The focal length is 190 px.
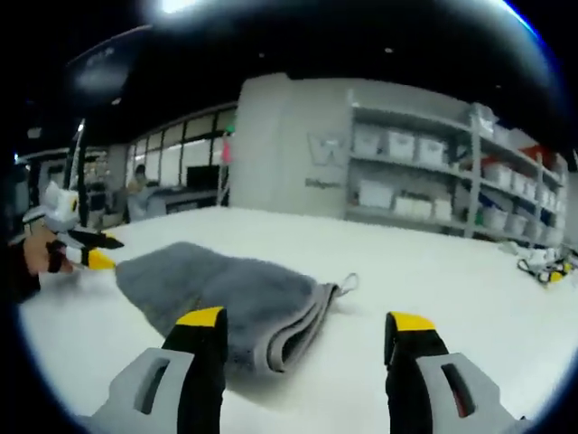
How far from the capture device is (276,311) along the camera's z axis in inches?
6.65

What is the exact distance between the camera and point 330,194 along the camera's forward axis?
8.345 ft

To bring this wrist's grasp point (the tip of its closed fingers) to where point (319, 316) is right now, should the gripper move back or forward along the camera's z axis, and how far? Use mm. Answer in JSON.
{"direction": "forward", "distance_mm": 72}

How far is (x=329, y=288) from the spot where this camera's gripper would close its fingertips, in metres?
0.12

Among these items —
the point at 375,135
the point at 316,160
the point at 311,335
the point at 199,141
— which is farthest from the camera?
the point at 199,141

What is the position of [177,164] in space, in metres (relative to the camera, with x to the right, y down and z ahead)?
(-3.031, -1.505, 3.796)

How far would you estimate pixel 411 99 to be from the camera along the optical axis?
195.8 centimetres

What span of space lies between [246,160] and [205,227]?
7.497 feet

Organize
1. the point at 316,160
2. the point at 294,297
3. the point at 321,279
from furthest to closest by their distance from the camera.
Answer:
the point at 316,160
the point at 321,279
the point at 294,297

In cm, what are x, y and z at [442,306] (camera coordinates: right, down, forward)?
(22.2, 12.9, 22.3)

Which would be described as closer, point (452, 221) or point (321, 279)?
point (321, 279)

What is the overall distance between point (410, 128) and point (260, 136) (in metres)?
2.07

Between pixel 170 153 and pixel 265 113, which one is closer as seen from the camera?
pixel 265 113

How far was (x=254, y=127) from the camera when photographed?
97.70 inches

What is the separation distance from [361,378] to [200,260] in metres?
0.27

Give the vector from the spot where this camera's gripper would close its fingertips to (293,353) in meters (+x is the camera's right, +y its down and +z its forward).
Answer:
(-0.019, 0.061, 0.018)

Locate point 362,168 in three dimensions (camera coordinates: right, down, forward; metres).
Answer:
(0.798, -0.746, 2.345)

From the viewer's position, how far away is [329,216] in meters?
2.60

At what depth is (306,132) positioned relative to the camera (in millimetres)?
2458

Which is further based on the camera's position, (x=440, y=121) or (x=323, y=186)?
(x=323, y=186)

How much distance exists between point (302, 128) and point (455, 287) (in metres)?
2.66

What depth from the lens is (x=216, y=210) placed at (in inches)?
36.47

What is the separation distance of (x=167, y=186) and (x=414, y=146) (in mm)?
3169

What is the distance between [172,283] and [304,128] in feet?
8.78

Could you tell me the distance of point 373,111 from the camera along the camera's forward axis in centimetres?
171.6

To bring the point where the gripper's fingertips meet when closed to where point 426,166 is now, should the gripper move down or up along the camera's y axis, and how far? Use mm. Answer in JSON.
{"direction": "up", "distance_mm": 645}

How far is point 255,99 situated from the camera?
238.7cm
